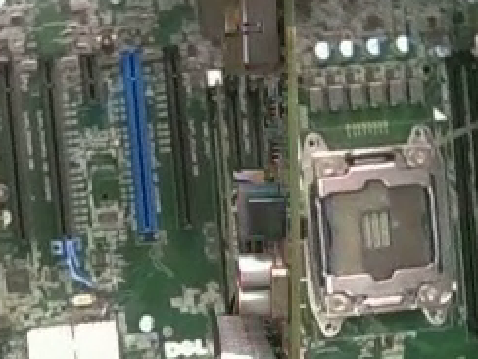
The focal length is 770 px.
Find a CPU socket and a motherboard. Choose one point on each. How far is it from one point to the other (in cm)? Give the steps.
CPU socket: at (381, 244), depth ≈ 39.4 cm
Motherboard: at (85, 144), depth ≈ 38.5 cm
Difference in the image plane ≈ 15.7 cm
Depth difference = 39.4 − 38.5 = 0.9 cm
Straight-line distance = √(difference in the image plane² + depth difference²) = √(15.7² + 0.9²) = 15.7 cm
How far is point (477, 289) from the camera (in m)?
0.398
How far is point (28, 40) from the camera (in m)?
0.383
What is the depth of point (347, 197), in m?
0.391
